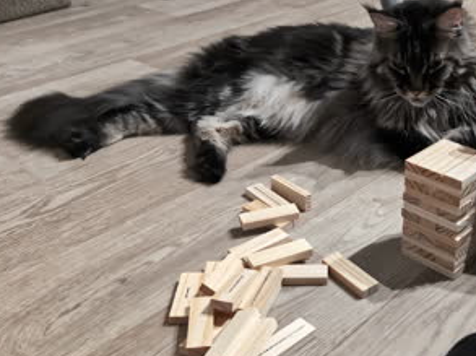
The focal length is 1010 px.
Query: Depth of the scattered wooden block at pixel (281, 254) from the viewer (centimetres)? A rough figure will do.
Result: About 112 cm
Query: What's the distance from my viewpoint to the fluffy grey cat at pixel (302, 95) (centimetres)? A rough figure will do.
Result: About 141 cm
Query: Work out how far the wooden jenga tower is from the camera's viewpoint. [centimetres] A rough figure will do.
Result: About 106 cm
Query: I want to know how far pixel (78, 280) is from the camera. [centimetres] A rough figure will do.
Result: About 111 cm
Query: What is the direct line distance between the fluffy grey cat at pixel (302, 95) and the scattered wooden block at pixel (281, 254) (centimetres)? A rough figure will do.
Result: About 36 cm
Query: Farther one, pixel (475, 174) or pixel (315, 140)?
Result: Pixel (315, 140)
